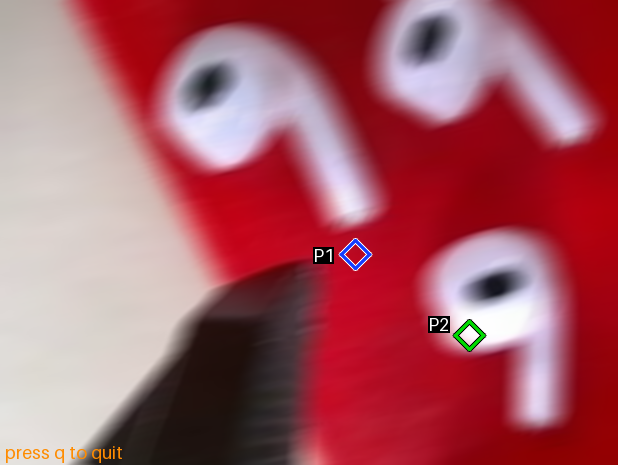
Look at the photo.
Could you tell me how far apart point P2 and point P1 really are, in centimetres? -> 2.2
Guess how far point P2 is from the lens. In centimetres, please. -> 12.3
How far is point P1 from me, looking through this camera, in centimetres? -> 13.0
